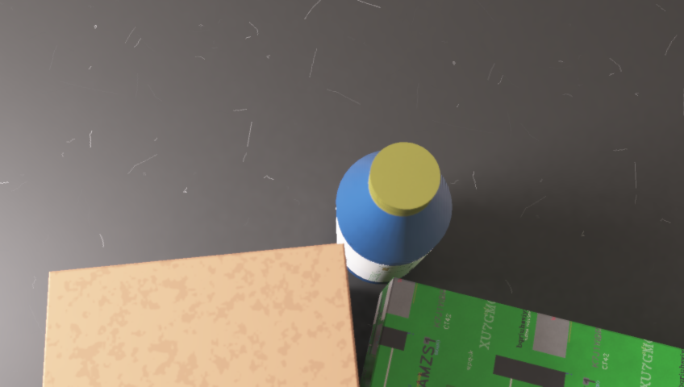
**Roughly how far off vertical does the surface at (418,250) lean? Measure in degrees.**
28

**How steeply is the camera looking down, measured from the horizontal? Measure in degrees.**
74

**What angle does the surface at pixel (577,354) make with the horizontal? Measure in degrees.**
0

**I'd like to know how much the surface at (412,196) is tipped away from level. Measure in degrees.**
0

